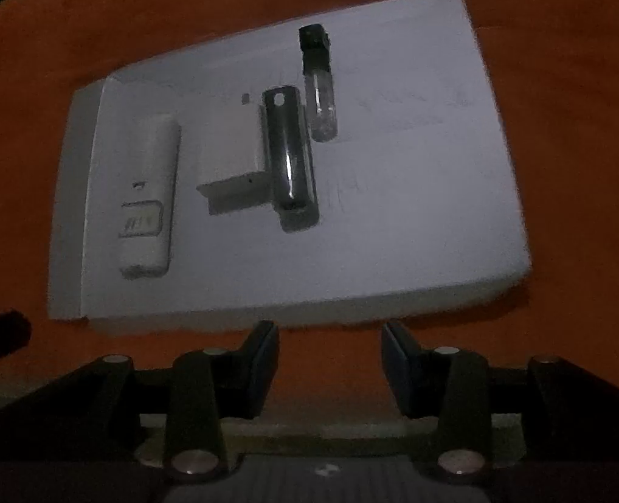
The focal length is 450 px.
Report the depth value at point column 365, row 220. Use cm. 30.9 cm
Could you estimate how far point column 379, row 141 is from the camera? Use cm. 31.6 cm
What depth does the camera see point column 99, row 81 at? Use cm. 40.7 cm
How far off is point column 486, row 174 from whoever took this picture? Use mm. 288 mm
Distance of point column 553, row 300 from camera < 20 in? yes
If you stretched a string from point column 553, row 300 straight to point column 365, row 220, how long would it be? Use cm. 14.6 cm
